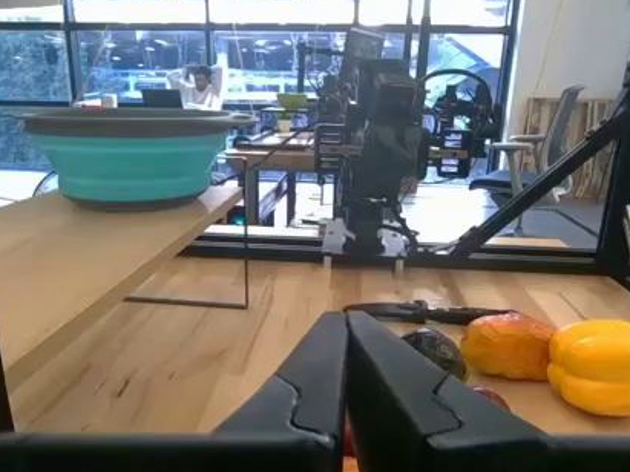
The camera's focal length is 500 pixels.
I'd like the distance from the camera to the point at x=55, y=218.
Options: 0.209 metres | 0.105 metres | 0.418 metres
0.418 metres
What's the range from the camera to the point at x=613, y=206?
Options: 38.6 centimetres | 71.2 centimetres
71.2 centimetres
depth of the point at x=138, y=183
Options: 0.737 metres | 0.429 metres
0.429 metres
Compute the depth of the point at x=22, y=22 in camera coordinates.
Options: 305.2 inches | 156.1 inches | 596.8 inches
156.1 inches
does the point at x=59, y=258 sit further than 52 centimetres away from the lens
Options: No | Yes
No
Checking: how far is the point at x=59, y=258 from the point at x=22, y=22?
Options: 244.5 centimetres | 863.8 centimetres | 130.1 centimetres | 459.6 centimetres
459.6 centimetres
